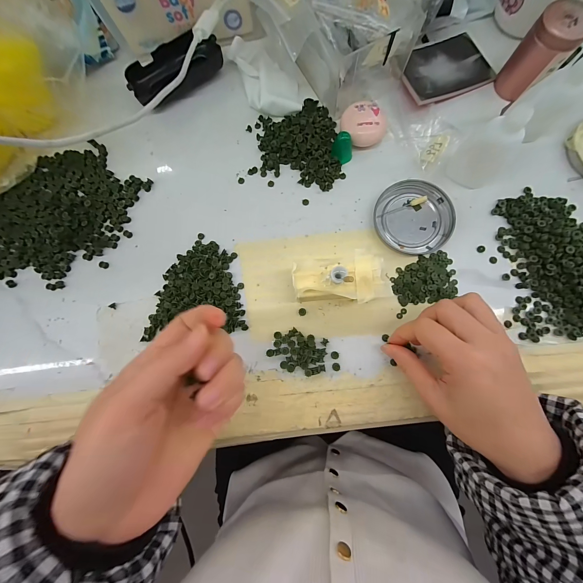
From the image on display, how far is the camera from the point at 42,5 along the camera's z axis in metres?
0.250

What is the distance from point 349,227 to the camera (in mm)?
281

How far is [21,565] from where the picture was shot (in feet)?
0.369

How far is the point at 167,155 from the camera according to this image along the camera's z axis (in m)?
0.309

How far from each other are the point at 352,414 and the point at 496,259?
0.211m

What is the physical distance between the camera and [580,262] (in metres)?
0.246

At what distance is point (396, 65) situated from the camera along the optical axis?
0.957 ft

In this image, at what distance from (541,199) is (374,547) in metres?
0.356

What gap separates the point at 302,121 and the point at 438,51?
17.9cm

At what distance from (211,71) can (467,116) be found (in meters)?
0.302

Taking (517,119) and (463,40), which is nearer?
(517,119)

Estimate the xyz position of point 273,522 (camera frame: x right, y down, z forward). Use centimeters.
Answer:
(-1.4, 19.0, 21.5)

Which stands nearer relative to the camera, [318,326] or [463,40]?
[318,326]

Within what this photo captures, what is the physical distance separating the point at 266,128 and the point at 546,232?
30.9 centimetres

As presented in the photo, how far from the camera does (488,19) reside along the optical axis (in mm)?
307

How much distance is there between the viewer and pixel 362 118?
275 millimetres

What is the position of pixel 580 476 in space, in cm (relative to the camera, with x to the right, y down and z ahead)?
(17.5, 11.2, 15.9)

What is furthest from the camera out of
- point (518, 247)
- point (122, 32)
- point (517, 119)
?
point (122, 32)

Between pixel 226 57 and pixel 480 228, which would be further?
pixel 226 57

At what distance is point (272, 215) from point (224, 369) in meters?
0.185

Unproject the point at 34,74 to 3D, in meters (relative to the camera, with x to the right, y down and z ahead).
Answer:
(-0.247, -0.208, 0.252)

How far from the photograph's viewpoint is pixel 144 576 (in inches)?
5.48

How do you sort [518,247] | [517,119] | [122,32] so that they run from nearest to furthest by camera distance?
[517,119]
[518,247]
[122,32]
